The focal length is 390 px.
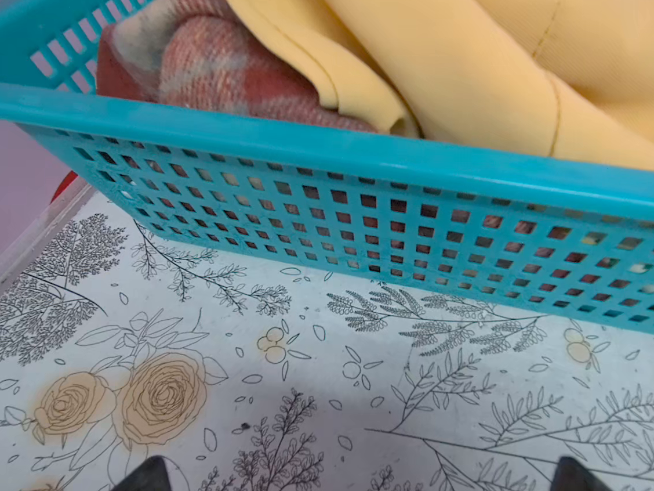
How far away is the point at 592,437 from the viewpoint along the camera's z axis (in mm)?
147

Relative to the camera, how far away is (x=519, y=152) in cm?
10.8

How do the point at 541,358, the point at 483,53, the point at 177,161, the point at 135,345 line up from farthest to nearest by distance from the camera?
1. the point at 135,345
2. the point at 541,358
3. the point at 177,161
4. the point at 483,53

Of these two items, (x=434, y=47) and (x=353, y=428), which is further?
(x=353, y=428)

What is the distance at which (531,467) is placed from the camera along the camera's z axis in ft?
0.473

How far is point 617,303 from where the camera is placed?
148mm

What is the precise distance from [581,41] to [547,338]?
0.120 m

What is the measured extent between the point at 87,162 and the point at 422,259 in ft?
0.460

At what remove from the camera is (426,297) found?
19.4 cm

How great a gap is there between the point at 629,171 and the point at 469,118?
0.043 m

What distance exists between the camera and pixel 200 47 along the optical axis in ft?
0.416

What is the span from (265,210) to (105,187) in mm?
76

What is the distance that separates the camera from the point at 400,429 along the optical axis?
16.0 centimetres

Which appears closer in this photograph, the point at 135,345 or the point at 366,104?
the point at 366,104

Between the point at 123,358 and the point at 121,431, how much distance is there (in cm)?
3.3

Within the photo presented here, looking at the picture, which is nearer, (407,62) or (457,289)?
(407,62)

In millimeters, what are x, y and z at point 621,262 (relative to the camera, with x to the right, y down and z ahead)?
(99, 6, 121)

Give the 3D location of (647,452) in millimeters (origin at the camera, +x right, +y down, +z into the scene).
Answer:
(128, 77, 141)

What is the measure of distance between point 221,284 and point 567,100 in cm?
17.5

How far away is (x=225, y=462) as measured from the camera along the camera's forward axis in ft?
0.531

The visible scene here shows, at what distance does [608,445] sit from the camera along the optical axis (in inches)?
5.69

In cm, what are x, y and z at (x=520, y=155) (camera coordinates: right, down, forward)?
(5.2, -2.2, 9.9)

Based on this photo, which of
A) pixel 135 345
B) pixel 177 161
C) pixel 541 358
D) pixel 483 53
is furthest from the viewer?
pixel 135 345
